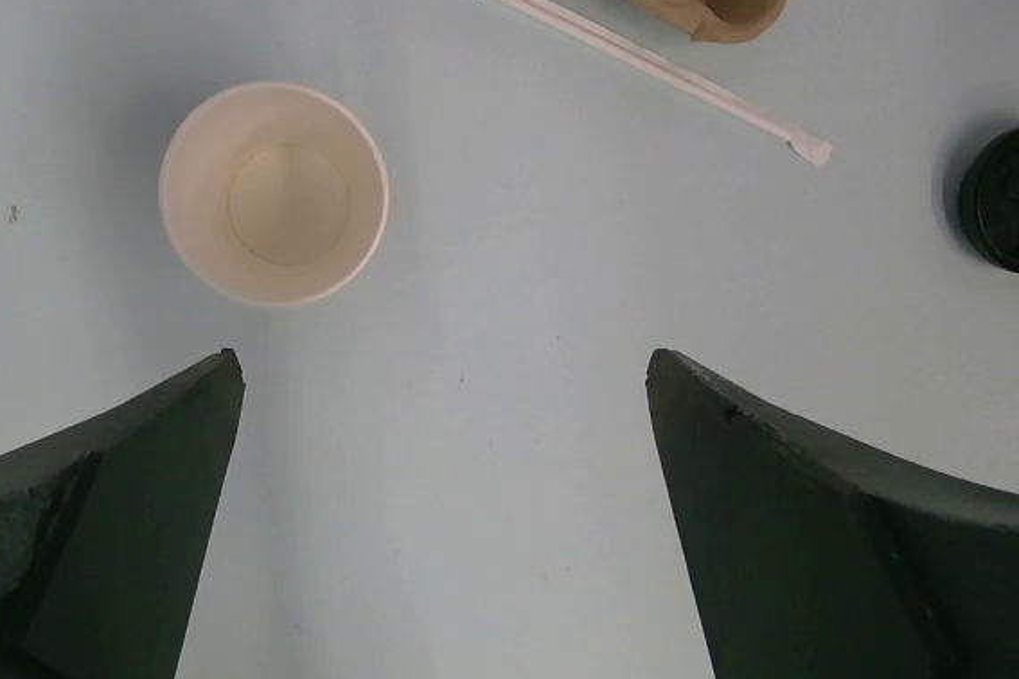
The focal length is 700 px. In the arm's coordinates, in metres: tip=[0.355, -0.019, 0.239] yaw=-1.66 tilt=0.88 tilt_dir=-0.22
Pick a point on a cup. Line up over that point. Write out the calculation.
Cup: pixel (274, 178)
Going straight down, the gripper lands at: (382, 311)
Offset right in the picture: about -0.054 m
Offset up in the picture: about 0.069 m
Picture right, in the arm's axes = (cos(yaw), sin(yaw)) = (cos(-1.66), sin(-1.66)) = (-0.089, -0.996)
Picture up, in the arm's axes = (-sin(yaw), cos(yaw)) = (0.996, -0.089)
Move = offset right * picture right + offset up * picture up = -0.054 * (-0.089, -0.996) + 0.069 * (0.996, -0.089) = (0.074, 0.048) m
Goal = tip + move = (0.355, -0.019) + (0.074, 0.048) = (0.429, 0.029) m
Length of the move = sqrt(0.074^2 + 0.048^2) = 0.088 m
Lined up before the move (within 0.02 m)? 0.088 >= 0.02, so no
